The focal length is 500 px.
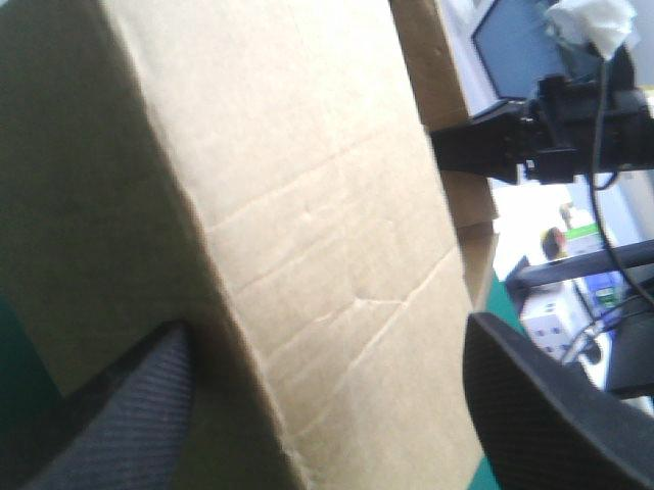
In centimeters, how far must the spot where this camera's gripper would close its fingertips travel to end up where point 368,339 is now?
4.8

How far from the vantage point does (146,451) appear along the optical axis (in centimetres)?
9.3

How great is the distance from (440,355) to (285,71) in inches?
5.15

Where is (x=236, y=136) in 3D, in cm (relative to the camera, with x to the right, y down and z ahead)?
(-2.2, -2.1, 12.9)

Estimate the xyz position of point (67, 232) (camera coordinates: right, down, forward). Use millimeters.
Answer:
(-65, 3, 129)

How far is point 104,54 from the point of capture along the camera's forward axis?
0.105 meters

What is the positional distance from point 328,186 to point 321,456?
79 mm

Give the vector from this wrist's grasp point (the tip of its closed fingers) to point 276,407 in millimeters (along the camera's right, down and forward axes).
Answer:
(-13, 14, 4)

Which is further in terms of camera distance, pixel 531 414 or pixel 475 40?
pixel 475 40

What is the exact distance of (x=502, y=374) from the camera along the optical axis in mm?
97

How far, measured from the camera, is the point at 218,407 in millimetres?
128

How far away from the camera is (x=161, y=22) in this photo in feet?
0.377

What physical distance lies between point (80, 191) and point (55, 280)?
3.2 centimetres

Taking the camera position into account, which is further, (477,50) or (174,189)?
(477,50)

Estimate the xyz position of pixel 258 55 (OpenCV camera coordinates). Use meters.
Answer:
(-0.018, -0.046, 0.142)

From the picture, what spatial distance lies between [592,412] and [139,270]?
0.321 feet

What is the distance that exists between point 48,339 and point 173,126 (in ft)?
0.272

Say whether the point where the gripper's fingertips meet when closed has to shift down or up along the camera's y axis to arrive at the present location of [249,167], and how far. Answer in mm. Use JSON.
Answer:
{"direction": "up", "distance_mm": 45}

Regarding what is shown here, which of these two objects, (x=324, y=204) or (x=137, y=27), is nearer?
(x=137, y=27)

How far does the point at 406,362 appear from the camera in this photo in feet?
0.604

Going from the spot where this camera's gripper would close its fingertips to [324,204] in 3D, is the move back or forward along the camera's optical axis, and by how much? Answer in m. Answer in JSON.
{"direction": "forward", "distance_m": 0.039}

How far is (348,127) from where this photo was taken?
18.1 cm

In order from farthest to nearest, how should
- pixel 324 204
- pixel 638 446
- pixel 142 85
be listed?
1. pixel 324 204
2. pixel 142 85
3. pixel 638 446

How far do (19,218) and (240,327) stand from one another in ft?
0.225

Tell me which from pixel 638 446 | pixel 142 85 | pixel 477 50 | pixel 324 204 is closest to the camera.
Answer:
pixel 638 446

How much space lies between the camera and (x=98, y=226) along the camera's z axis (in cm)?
12.3

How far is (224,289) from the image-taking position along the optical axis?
0.382ft
